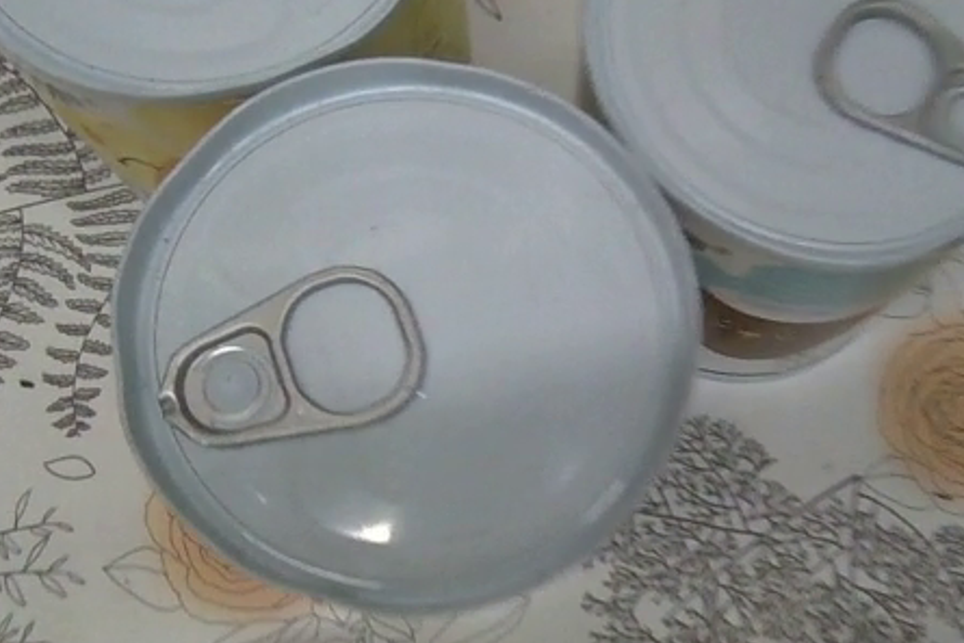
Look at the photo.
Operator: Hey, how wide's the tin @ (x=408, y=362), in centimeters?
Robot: 7.5 centimeters
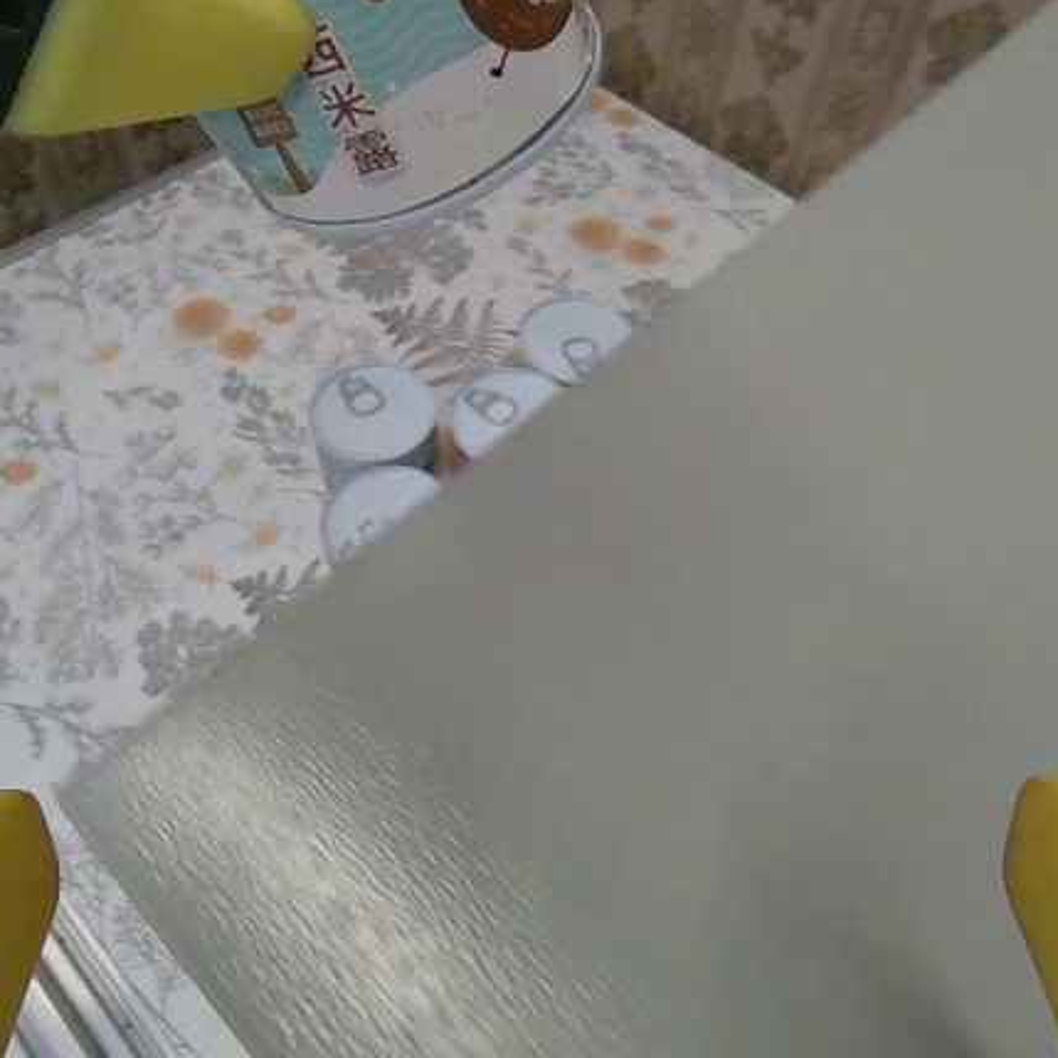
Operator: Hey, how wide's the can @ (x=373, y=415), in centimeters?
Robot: 7.4 centimeters
